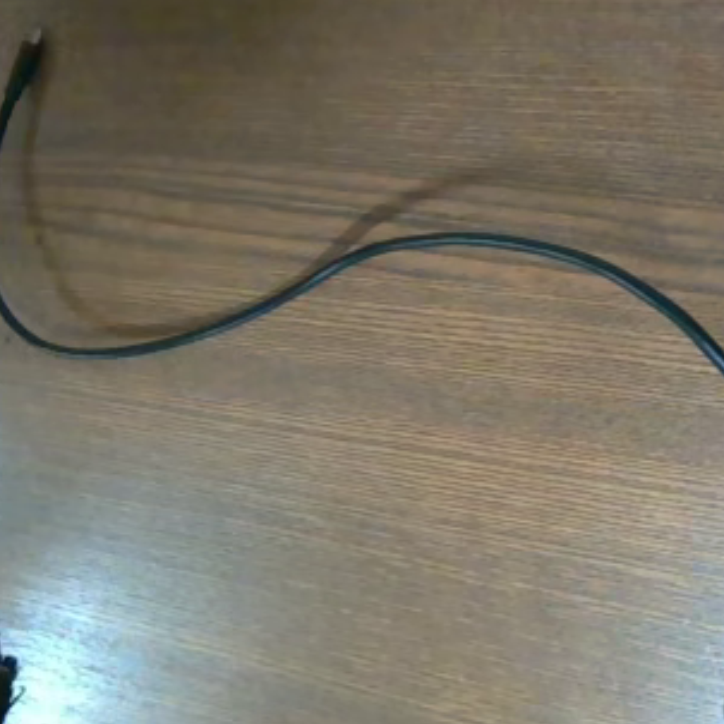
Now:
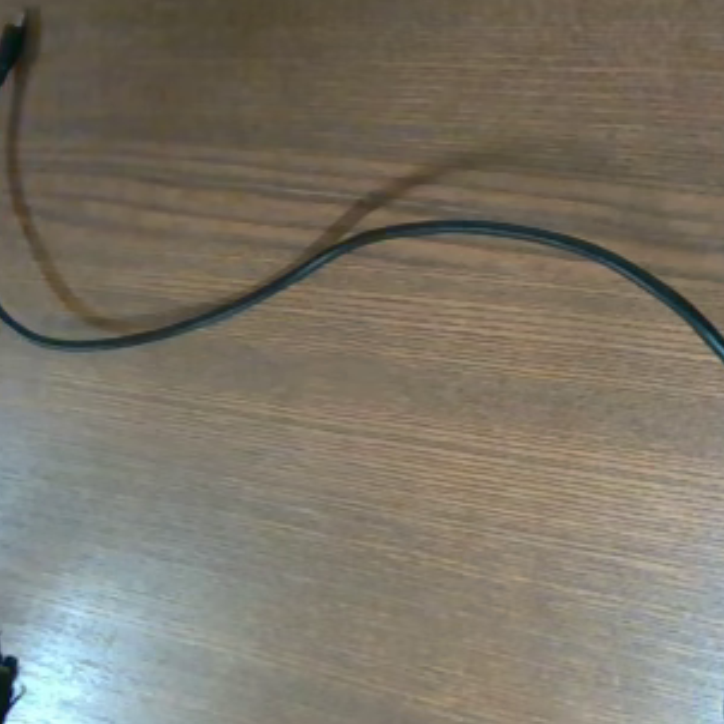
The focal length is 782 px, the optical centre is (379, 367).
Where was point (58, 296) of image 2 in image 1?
[69, 305]
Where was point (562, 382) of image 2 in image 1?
[562, 391]
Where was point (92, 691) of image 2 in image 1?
[95, 697]
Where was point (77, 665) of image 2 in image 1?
[82, 670]
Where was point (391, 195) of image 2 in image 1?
[397, 209]
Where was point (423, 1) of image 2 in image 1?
[428, 22]
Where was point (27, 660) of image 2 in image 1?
[30, 664]
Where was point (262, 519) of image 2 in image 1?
[267, 525]
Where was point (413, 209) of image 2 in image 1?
[418, 223]
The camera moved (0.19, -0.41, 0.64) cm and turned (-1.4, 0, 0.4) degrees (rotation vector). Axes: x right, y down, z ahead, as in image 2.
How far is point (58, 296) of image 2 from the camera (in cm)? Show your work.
In image 1: (69, 305)
Lens distortion: small
Without the rotation = (69, 305) rotated by (1.4, 0, -0.4) degrees = (68, 288)
Disparity in x = 68 - 58 = 10 px
Pixels from centre = 68 - 379 = -311 px
Depth = (focal length * move right - pixels from centre * move ahead) / disparity = (782 * 0.19 - (-311) * 0.64) / 10 = (148.58 - (-199.04)) / 10 = 347.62 / 10 = 34.8 cm
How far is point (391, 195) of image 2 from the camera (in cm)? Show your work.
In image 1: (397, 209)
Lens distortion: small
Without the rotation = (397, 209) rotated by (1.4, 0, -0.4) degrees = (396, 189)
Disparity in y = 189 - 195 = -6 px, too small to triangulate
Depth by eye: about 29.4 cm
